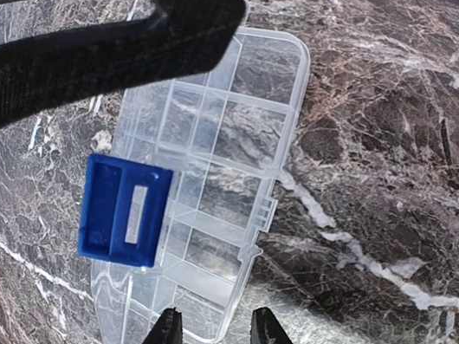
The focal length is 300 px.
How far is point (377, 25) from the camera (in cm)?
9.5
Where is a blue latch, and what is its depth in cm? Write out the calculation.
Position in the image: (123, 211)
Edge pixels: (82, 203), (162, 220)
Apparent size = sqrt((162 - 82)^2 + (220 - 203)^2) = 82 px
Real size ≈ 2.7 cm
Depth = focal length * real size / apparent size = 300 * 2.7 / 82 = 9.9 cm
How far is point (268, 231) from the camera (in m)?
0.116
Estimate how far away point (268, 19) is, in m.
0.114
